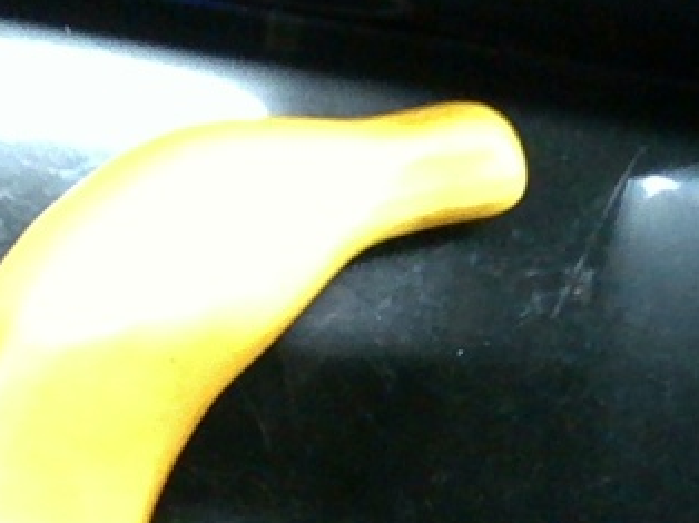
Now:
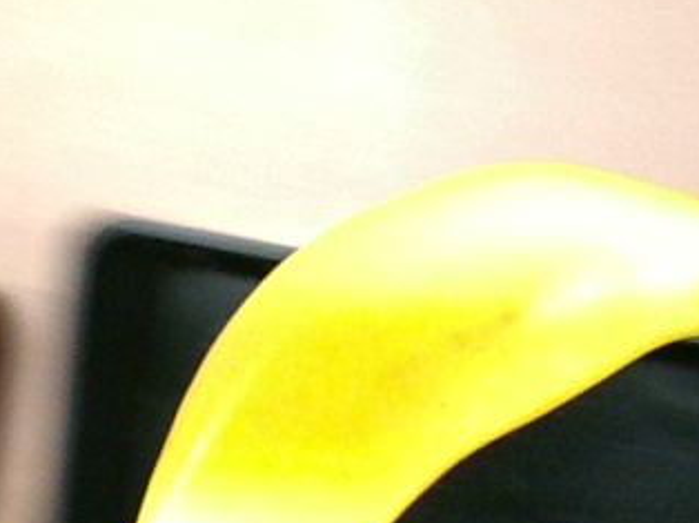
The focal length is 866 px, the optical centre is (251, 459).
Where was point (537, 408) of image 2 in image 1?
moved
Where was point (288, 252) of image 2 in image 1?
out of view
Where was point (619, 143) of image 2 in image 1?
out of view
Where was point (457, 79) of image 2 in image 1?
out of view
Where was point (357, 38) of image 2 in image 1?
out of view
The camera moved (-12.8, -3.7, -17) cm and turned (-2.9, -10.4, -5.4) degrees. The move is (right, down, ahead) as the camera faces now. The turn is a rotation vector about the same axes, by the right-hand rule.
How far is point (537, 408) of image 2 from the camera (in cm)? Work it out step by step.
Same point in image 1: it moved, so can't triangulate
Depth ≈ 11.5 cm
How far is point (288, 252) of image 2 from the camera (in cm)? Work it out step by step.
Same point in image 1: out of view, so can't triangulate
Depth ≈ 23.1 cm
